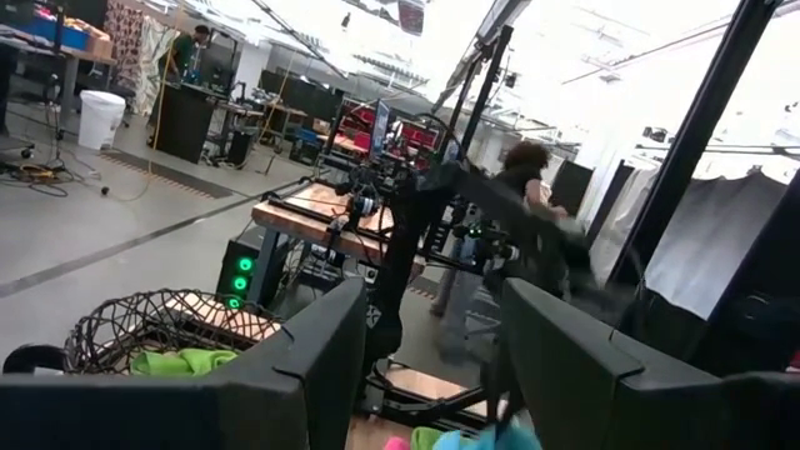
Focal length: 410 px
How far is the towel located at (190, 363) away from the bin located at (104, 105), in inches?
201.9 in.
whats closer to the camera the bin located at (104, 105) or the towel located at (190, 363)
The towel.
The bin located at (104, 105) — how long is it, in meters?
0.600 m.
